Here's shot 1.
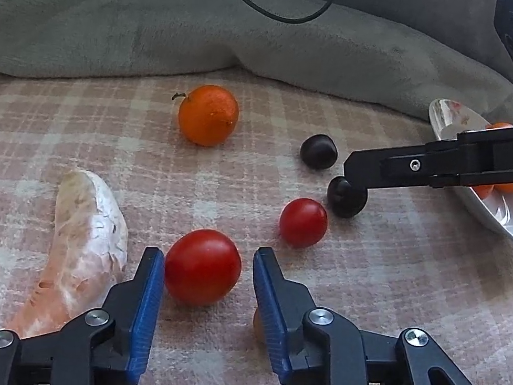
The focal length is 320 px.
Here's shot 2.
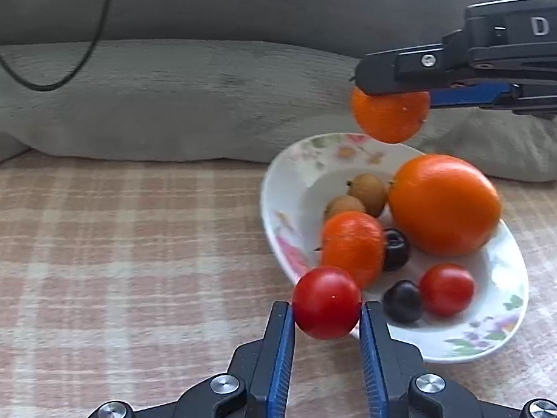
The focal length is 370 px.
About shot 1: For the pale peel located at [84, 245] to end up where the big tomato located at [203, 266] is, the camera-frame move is 0.046 meters to the right, 0.008 meters down and 0.005 meters forward.
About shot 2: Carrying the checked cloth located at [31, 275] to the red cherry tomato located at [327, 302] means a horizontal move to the right in the frame.
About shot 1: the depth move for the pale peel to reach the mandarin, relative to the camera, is farther
